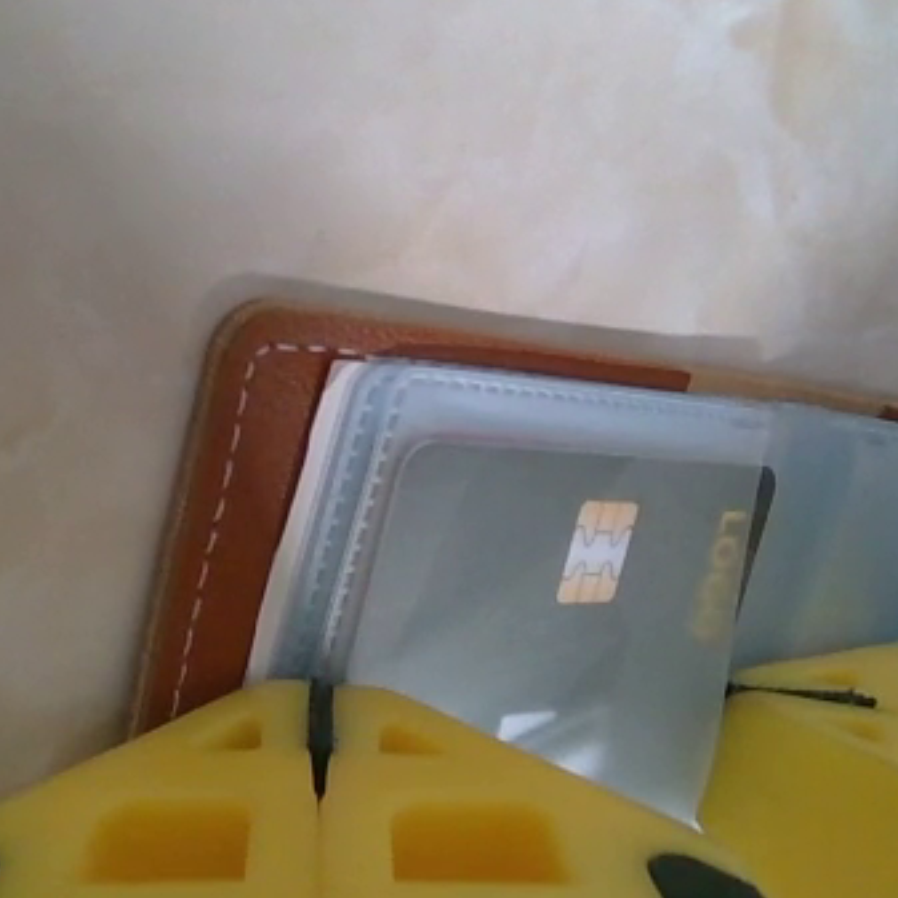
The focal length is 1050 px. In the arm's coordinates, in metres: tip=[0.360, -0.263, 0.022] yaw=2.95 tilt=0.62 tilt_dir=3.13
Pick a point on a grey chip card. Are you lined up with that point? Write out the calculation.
Grey chip card: at (544, 600)
Going straight down, the gripper lands at: (275, 696)
Offset right in the picture ≈ 0.027 m
Offset up in the picture ≈ 0.004 m
Picture right, in the arm's axes = (cos(yaw), sin(yaw)) = (cos(2.95), sin(2.95)) = (-0.982, 0.190)
Picture up, in the arm's axes = (-sin(yaw), cos(yaw)) = (-0.190, -0.982)
Move = offset right × picture right + offset up × picture up = 0.027 × (-0.982, 0.190) + 0.004 × (-0.190, -0.982) = (-0.027, 0.001) m
Target = tip + move = (0.360, -0.263) + (-0.027, 0.001) = (0.333, -0.262) m
Distance to move = √((-0.027)² + 0.001²) = 0.027 m
Lined up (within 0.02 m)? 0.027 ≥ 0.02, so no
